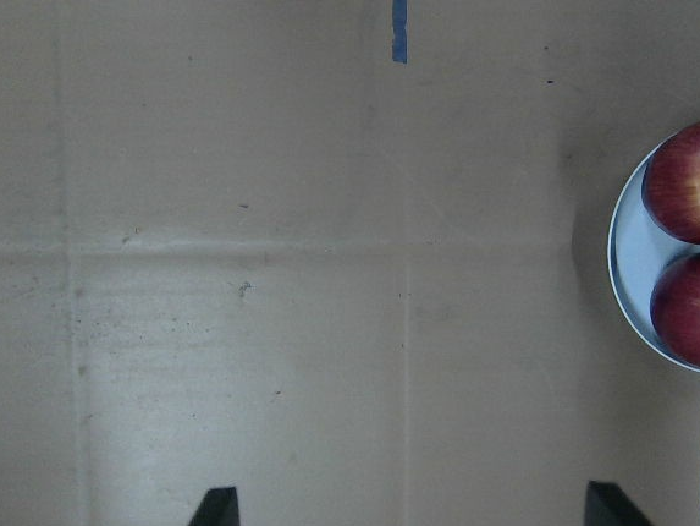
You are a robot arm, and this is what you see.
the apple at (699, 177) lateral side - right
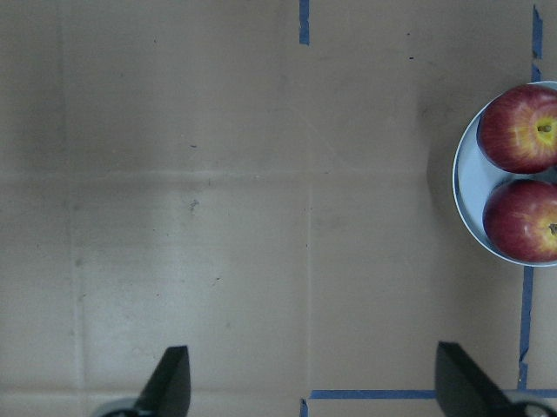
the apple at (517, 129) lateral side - right
